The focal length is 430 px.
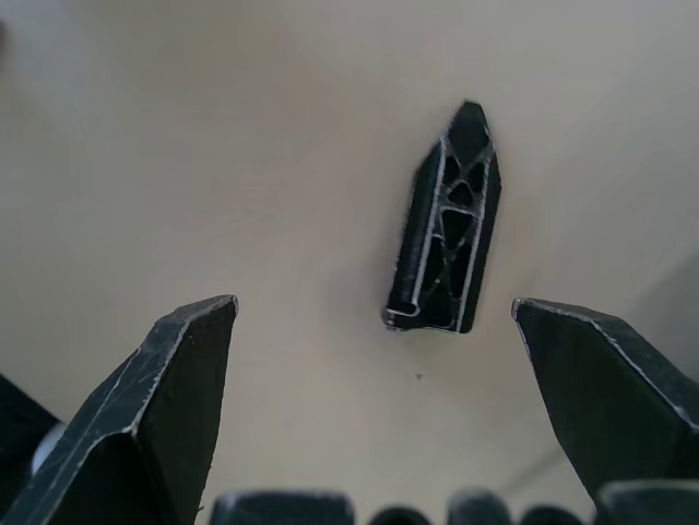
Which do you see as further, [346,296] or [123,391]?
[346,296]

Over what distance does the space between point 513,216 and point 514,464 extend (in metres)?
0.071

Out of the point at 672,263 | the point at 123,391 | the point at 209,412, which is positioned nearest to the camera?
the point at 123,391

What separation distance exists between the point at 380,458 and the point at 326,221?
2.95 inches

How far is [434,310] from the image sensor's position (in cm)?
12.8

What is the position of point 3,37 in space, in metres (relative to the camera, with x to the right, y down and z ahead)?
(-0.126, -0.080, 0.153)

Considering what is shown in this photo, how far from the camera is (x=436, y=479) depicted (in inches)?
4.97

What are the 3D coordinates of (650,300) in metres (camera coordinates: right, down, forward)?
(0.087, 0.012, 0.123)

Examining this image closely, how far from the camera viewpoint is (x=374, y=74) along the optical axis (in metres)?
0.136

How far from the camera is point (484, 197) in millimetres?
126

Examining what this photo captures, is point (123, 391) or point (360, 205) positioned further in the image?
point (360, 205)

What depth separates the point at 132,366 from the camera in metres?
0.066

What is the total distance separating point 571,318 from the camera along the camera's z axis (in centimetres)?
8.2

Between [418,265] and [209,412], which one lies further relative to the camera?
[418,265]

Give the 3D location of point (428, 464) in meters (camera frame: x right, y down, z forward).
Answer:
(0.023, 0.061, 0.127)

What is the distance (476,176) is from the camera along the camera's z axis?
0.417 ft

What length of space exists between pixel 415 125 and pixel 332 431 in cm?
9.8

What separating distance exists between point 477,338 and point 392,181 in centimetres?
5.5

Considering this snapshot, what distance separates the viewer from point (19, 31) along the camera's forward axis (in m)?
0.153

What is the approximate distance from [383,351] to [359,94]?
81mm

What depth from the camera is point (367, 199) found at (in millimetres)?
135

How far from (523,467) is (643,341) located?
0.065 metres

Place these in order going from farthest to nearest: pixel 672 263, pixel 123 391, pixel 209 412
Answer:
pixel 672 263, pixel 209 412, pixel 123 391
